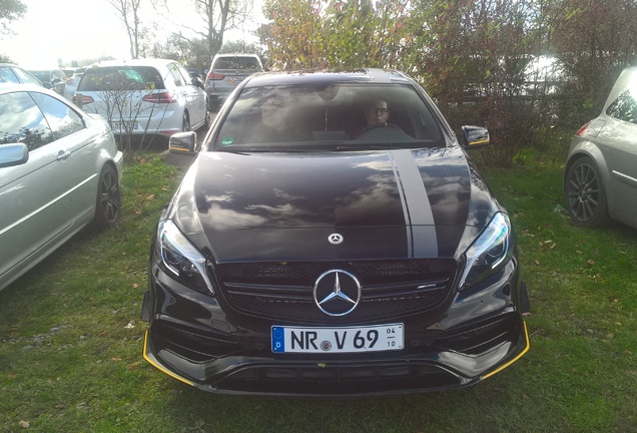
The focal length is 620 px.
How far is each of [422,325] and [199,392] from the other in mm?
1258

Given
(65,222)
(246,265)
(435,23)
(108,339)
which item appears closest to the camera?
(246,265)

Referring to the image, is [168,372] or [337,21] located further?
[337,21]

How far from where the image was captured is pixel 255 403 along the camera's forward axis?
121 inches

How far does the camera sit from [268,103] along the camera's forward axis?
4.36 metres

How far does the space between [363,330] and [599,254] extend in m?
3.40

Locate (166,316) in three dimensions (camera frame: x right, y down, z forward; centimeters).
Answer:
(-68, 45, 279)

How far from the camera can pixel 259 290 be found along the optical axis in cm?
265

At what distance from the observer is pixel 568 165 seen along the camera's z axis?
6285mm

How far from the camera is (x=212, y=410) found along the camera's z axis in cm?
302

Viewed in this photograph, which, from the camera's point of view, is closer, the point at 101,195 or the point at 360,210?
the point at 360,210

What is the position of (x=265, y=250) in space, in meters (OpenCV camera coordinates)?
(-0.23, 0.15, 2.71)

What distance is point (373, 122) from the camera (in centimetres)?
421

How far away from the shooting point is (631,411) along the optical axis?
297 cm

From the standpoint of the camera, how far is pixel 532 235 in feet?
19.1

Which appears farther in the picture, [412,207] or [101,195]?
[101,195]

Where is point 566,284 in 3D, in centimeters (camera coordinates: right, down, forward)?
(185, 50, 465)

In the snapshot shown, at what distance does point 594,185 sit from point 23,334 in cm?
494

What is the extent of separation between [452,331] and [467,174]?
1.10 meters

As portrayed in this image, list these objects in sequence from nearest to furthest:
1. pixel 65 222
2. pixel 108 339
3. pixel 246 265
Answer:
pixel 246 265
pixel 108 339
pixel 65 222

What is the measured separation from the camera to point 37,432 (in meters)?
2.90

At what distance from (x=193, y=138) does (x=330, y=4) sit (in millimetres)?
5819

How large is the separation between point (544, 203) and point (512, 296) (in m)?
4.29
